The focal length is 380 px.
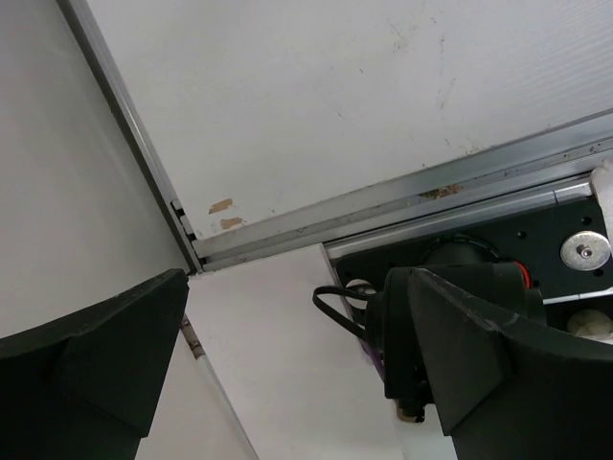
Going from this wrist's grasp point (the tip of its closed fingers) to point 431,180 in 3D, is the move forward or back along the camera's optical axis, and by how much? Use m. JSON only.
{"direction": "forward", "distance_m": 0.138}

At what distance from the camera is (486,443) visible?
0.283 ft

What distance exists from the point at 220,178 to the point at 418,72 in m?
0.193

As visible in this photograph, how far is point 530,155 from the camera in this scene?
0.259m

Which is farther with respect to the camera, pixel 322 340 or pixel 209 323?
pixel 209 323

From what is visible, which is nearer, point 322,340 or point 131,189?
point 322,340

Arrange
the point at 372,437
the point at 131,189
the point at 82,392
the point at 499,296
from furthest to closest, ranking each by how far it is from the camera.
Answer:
1. the point at 131,189
2. the point at 372,437
3. the point at 499,296
4. the point at 82,392

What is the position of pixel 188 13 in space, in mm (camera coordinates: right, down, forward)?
(-100, -183, 306)

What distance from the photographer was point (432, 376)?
12.2cm

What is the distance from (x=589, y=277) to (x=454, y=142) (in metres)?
0.138

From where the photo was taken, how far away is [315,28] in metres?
0.277

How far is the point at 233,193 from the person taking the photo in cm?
35.3

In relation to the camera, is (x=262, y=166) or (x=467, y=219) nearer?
(x=467, y=219)

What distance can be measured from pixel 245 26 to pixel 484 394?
30.4 cm

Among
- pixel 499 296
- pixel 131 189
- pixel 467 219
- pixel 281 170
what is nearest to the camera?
pixel 499 296

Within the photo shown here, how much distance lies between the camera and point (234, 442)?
463 mm

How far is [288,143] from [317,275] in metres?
0.121

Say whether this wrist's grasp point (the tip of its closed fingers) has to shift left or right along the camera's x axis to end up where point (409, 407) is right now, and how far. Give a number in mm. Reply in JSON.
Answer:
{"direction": "right", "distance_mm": 54}

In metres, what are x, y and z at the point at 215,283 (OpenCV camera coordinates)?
(-0.098, 0.050, 0.395)

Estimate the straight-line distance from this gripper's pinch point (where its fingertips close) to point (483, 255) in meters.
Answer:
0.175

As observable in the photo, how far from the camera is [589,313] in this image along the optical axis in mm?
277

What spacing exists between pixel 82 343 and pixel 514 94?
0.908 ft

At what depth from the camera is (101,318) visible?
0.306ft

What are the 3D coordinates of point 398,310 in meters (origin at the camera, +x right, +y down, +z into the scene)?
(0.045, 0.038, 0.187)

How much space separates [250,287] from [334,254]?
0.100 meters

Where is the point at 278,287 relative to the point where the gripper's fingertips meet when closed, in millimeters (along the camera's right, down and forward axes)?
(-25, 35, 219)

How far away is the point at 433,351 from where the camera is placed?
121mm
